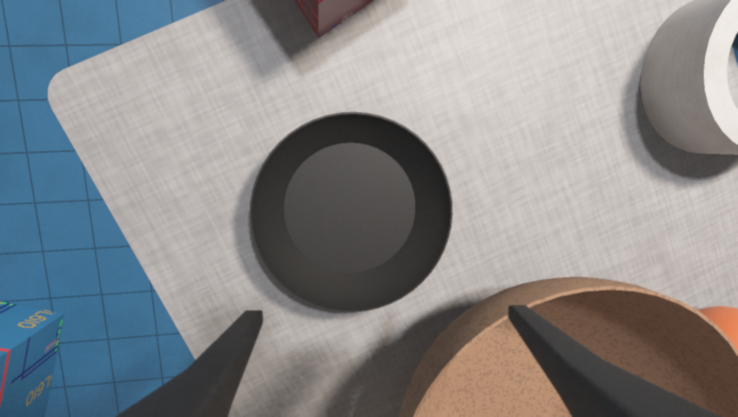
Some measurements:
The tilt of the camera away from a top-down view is 11 degrees.
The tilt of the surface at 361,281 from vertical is 39 degrees.
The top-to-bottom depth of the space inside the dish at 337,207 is 2.4 cm.
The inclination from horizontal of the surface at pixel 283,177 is 51 degrees.
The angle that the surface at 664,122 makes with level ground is 90 degrees.
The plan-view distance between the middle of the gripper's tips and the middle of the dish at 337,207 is 1.4 cm.
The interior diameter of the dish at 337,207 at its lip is 11.7 cm.
